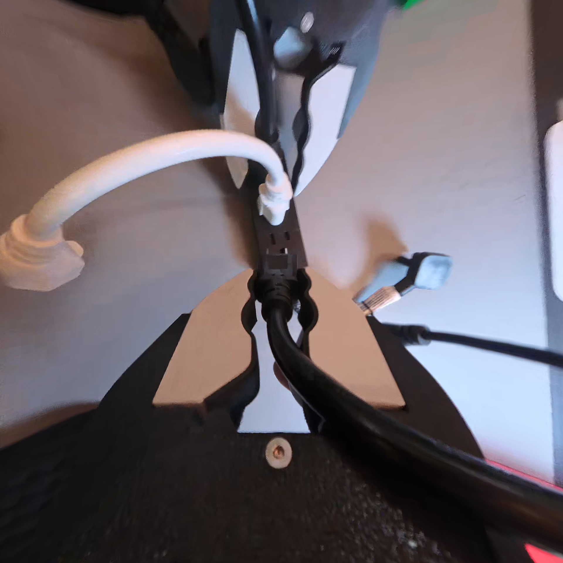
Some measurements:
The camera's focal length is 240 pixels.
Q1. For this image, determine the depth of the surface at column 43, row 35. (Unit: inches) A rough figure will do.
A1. 8 inches from the camera.

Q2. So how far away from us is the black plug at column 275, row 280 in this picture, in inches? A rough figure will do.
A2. Depth: 5 inches.

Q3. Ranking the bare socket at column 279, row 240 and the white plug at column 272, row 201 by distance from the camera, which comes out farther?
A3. The bare socket is the farther one.

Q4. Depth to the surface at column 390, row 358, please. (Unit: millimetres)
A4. Estimated at 74 millimetres.

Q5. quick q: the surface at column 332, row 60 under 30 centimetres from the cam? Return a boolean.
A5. True

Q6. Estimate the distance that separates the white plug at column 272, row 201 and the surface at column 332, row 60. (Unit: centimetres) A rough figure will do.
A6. The distance is about 9 centimetres.

